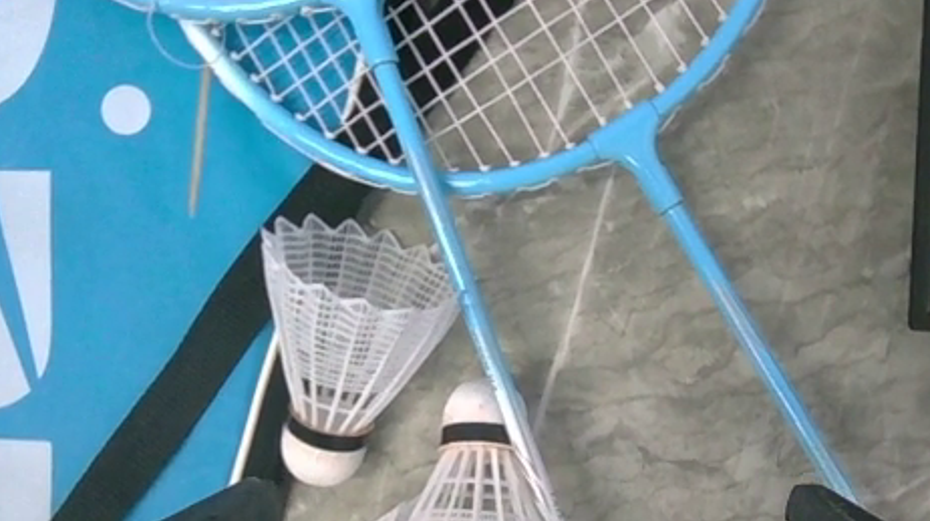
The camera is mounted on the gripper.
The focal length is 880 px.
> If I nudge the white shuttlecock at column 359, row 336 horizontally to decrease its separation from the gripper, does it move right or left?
right
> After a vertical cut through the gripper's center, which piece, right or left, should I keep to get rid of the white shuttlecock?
right
